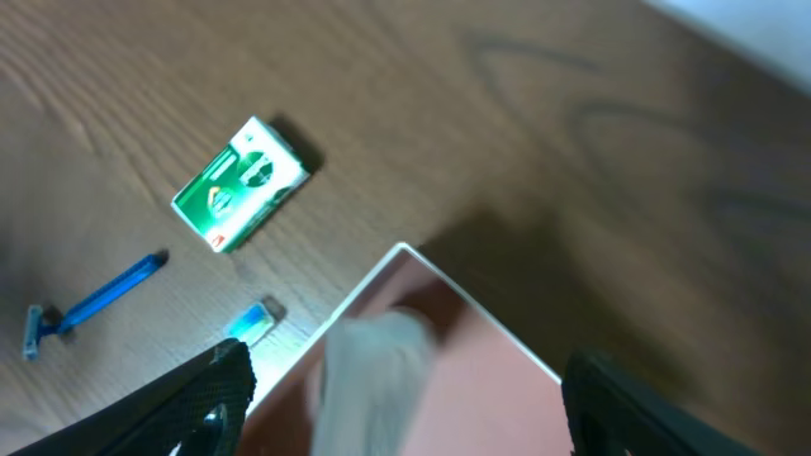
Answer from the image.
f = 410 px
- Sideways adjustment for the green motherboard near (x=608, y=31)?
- I can't find the green motherboard in this picture.
